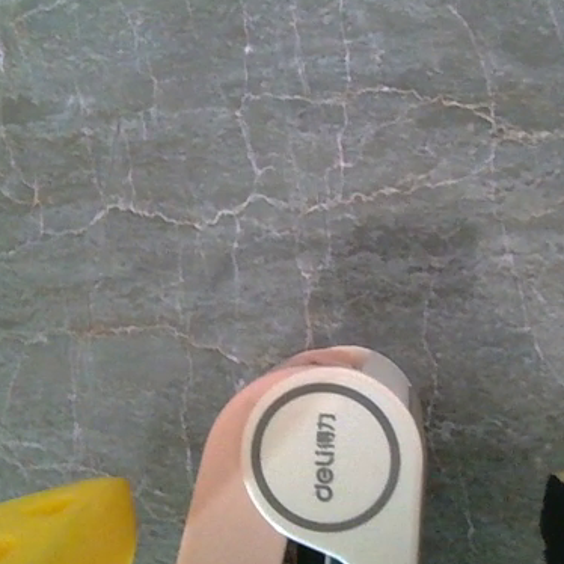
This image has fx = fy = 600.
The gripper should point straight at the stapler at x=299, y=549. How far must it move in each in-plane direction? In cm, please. Slide 0.5 centimeters left and 0.2 centimeters down.
